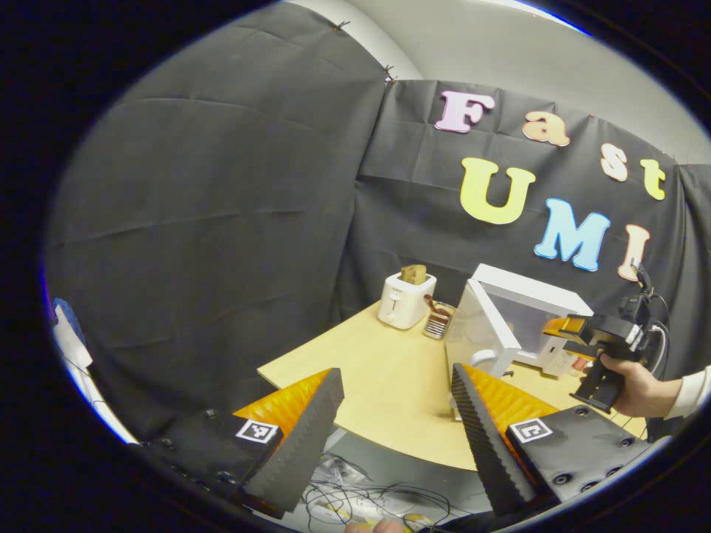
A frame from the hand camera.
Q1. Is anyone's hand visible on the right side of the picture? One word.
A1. Yes

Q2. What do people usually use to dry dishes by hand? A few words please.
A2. A dish towel

Q3. Work out how far the point at (258, 324) is from the camera's viewpoint. In centimetres, please.
A3. About 87.5 centimetres.

Q4. Need depth of the white toaster located at (405, 300) from the camera. In centimetres, please.
A4. About 73.7 centimetres.

Q5. How far does the point at (402, 255) lie from the point of view of this shot, in centimetres?
A5. About 115.1 centimetres.

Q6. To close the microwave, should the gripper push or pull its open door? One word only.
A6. Push

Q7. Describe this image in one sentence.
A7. A fisheye view past two black and orange gripper jaws shows a light wooden table with kitchen appliances, a hand holding another gripper device at the right, and colorful letters on a black cloth backdrop.

Q8. Is it the case that the small rack located at (438, 320) is closer to the camera than the microwave located at (526, 300)? Write 1 for yes and 0 for no.
A8. 0

